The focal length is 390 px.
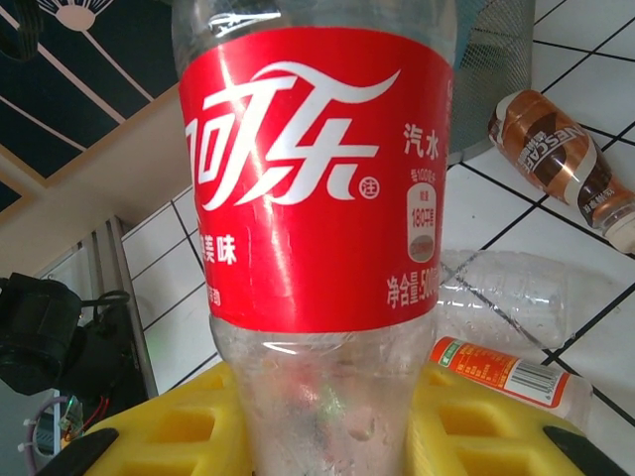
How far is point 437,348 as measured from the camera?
256 mm

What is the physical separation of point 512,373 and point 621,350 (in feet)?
0.322

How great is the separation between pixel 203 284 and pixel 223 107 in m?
0.431

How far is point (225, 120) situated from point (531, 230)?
341 mm

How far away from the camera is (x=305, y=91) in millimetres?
59

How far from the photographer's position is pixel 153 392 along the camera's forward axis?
40.3 centimetres

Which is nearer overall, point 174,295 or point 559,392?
point 559,392

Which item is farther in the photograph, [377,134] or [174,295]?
[174,295]

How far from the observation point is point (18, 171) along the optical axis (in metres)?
0.564

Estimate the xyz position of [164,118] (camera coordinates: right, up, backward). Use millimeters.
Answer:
(-244, 197, -621)

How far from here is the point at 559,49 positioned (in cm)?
45.9

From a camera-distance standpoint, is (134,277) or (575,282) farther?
(134,277)

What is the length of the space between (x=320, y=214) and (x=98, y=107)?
63.2cm

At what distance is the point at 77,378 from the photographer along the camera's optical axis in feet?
1.248

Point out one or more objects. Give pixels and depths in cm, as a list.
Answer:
- cola bottle (308, 178): 6.0 cm

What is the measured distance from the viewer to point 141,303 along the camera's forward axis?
498mm

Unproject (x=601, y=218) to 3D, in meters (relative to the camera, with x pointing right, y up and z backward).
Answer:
(0.214, 0.018, -0.292)

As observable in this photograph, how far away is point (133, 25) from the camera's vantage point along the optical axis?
0.536 meters
